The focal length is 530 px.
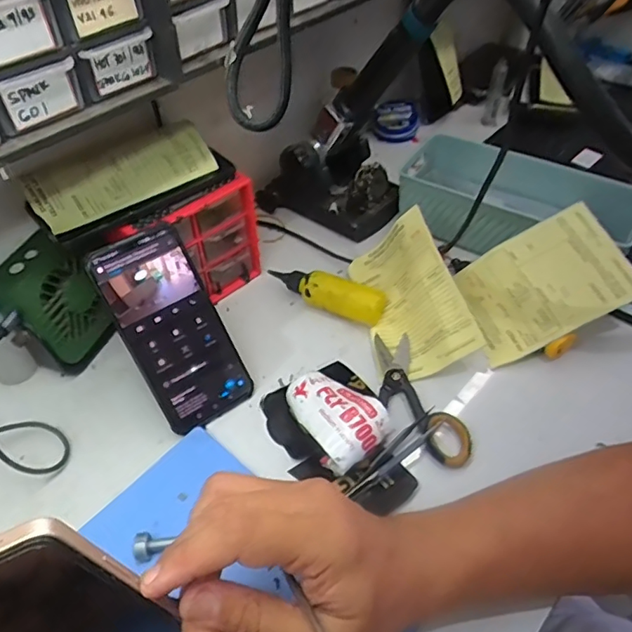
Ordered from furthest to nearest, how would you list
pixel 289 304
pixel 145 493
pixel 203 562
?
pixel 289 304, pixel 145 493, pixel 203 562

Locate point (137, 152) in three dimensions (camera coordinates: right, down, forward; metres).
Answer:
(-0.154, -0.142, 0.462)

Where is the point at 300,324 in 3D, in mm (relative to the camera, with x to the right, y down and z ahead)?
(-16, 8, 529)

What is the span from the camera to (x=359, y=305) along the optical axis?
510 mm

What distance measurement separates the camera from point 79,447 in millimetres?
439

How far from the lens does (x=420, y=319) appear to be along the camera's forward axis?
19.51 inches

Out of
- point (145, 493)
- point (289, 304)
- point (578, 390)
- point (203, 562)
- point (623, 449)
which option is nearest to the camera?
point (203, 562)

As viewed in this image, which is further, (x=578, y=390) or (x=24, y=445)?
(x=578, y=390)

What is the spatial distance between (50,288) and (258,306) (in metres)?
0.192

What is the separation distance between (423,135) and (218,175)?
40.0 centimetres

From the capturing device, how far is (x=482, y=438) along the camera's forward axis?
1.446 ft

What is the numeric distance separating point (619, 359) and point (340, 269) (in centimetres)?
28.3

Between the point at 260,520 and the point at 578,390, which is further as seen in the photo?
the point at 578,390

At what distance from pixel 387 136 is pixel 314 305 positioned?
361 millimetres

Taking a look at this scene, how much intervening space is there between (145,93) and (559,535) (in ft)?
1.247

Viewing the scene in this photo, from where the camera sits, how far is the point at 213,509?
0.264 m

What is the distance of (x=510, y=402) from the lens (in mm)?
469

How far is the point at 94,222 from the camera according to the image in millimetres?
437

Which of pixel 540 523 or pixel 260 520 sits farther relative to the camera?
pixel 540 523

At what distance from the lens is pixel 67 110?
1.065 feet

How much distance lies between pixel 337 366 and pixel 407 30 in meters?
0.303

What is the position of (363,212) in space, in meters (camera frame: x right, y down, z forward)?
(0.056, -0.123, 0.633)

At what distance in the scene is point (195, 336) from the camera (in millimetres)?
446
